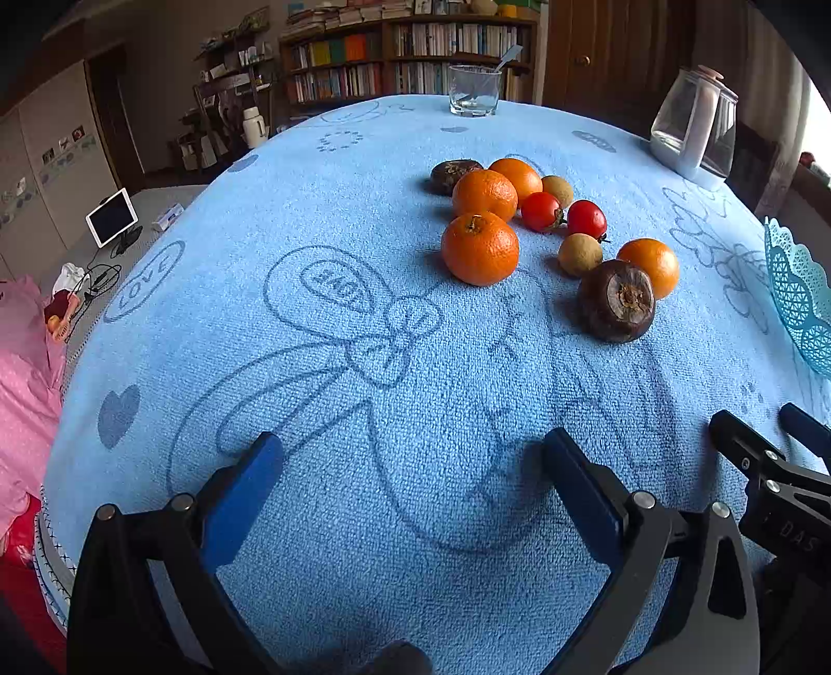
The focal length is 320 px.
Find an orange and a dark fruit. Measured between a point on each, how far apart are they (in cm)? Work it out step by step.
Orange: pixel (480, 247), depth ≈ 13.8 cm
Dark fruit: pixel (616, 294), depth ≈ 12.5 cm
Offset across the image ≈ 6.7 cm
Depth offset = 13.8 - 12.5 = 1.3 cm
Straight-line distance = sqrt(offset across the image^2 + depth offset^2) = sqrt(6.7^2 + 1.3^2) = 6.8 cm
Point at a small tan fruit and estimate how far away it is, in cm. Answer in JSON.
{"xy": [581, 254], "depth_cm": 15.0}
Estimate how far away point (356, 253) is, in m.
0.17
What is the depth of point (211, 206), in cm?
21.5
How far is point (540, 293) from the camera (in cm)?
15.4
